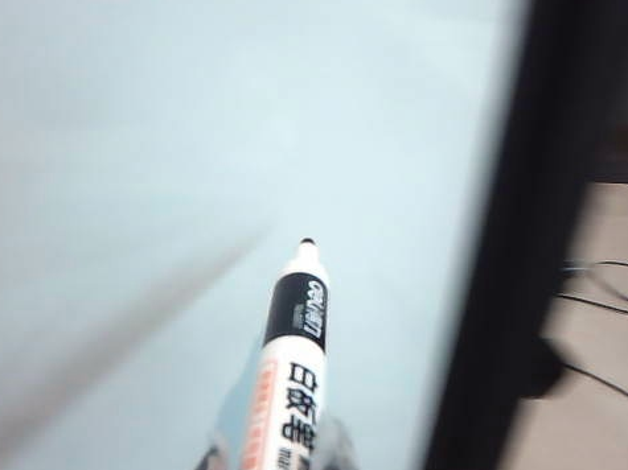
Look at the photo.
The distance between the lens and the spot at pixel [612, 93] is 18.1 centimetres.
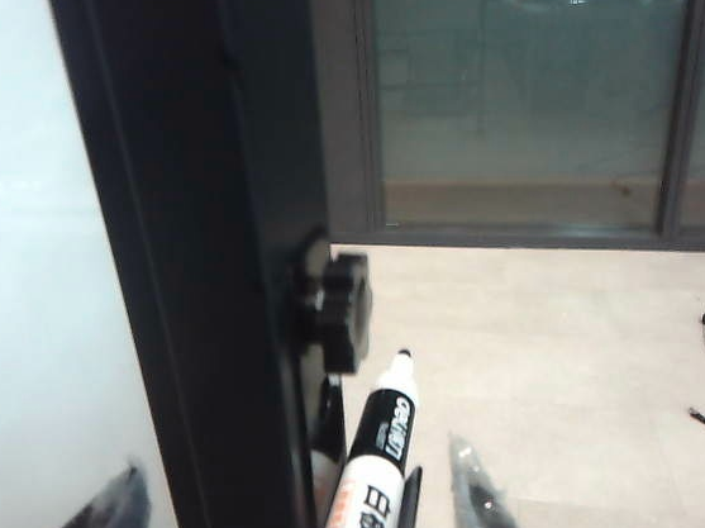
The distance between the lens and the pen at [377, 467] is 14.0 centimetres.
